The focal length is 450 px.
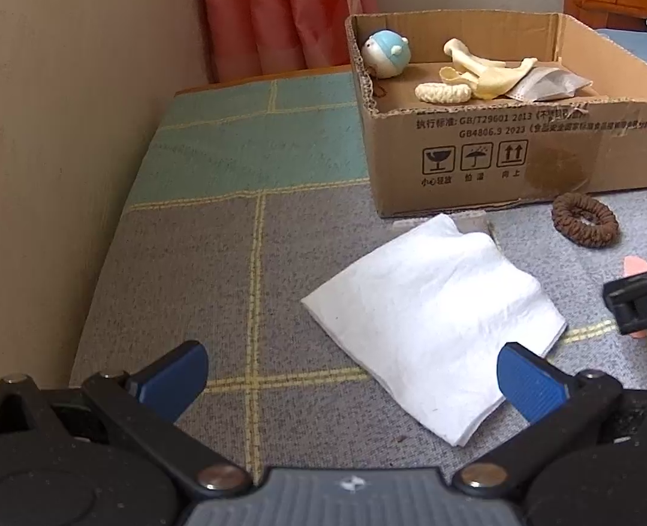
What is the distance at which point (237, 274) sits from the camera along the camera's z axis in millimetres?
271

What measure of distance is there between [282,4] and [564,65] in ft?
1.62

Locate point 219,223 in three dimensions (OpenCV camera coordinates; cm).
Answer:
(-7.3, -2.7, 30.5)

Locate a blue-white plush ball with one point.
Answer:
(386, 54)

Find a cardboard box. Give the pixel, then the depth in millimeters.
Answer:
(525,155), 256 millimeters

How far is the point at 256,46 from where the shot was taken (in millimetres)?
731

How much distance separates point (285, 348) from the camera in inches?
9.07

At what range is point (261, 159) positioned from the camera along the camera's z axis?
0.36 m

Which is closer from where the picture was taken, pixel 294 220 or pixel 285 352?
pixel 285 352

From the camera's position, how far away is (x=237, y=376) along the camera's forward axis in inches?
8.71

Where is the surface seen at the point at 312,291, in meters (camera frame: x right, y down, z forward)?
(-0.006, 0.015, 0.233)

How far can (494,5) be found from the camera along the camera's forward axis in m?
1.06

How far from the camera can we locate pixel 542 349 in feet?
0.66

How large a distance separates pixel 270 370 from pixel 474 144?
17.3 centimetres

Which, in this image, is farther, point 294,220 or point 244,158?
point 244,158

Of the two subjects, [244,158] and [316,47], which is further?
[316,47]

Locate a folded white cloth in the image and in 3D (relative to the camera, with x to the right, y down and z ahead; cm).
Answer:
[436,316], at (5.5, 2.7, 21.5)

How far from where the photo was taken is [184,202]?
1.071ft

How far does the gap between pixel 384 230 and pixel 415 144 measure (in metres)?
0.06

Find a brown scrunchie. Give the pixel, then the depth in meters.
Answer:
[584,218], 0.269 meters

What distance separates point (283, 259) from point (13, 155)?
18.2 cm
